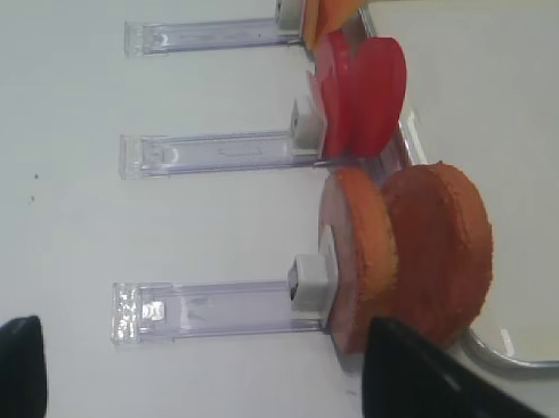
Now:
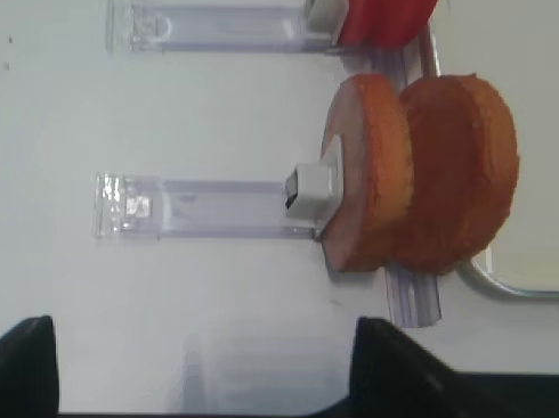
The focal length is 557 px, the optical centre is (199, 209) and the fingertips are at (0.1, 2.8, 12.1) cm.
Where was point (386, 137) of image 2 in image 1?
[365, 214]
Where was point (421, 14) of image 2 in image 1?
[390, 122]
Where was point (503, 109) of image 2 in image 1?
[469, 186]
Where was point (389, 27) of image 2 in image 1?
[364, 136]
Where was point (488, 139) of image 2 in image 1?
[459, 210]
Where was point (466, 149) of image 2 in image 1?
[442, 223]
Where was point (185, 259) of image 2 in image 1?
[200, 358]
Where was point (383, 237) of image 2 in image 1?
[379, 307]
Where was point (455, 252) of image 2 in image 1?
[452, 320]
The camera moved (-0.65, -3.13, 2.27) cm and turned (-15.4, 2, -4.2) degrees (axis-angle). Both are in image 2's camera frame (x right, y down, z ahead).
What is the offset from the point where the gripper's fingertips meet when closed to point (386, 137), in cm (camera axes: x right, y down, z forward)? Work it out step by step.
In image 1: (365, 214)
Lens distortion: small
With the camera's turn undone = (365, 214) rotated by (15.4, -2, 4.2) degrees = (354, 74)
Parallax in y = 74 − 137 = -63 px
Pixels from centre = 74 − 209 = -135 px
Depth = (focal length × move down − pixels from centre × move ahead) / parallax = (557 × (-3.13) − (-135) × 2.27) / (-63) = (-1743.41 − (-306.45)) / (-63) = -1436.96 / (-63) = 22.8 cm
Right of the camera = (x − centre x) × depth / focal length = (386 − 199) × 22.8 / 557 = 7.7 cm
Down from the camera = (y − centre y) × depth / focal length = (137 − 209) × 22.8 / 557 = -2.9 cm
Offset = (right, down, depth) − fingertips = (7.7, -2.9, 22.8) − (0.1, 2.8, 12.1) = (7.6, -5.7, 10.7) cm
Would the fingertips close on that exact spot? no
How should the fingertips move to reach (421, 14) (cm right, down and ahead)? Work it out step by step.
In image 1: (390, 122)
Lens distortion: small
With the camera's turn undone = (390, 122) rotated by (15.4, -2, 4.2) degrees = (395, -25)
Parallax in y = -25 − 14 = -39 px
Pixels from centre = -25 − 209 = -234 px
Depth = (focal length × move down − pixels from centre × move ahead) / parallax = (557 × (-3.13) − (-234) × 2.27) / (-39) = (-1743.41 − (-531.18)) / (-39) = -1212.23 / (-39) = 31.1 cm
Right of the camera ≈ 12.2 cm
Down from the camera ≈ -10.7 cm
Offset = (right, down, depth) − fingertips = (12.2, -10.7, 31.1) − (0.1, 2.8, 12.1) = (12.1, -13.5, 19.0) cm
Would the fingertips close on that exact spot? no
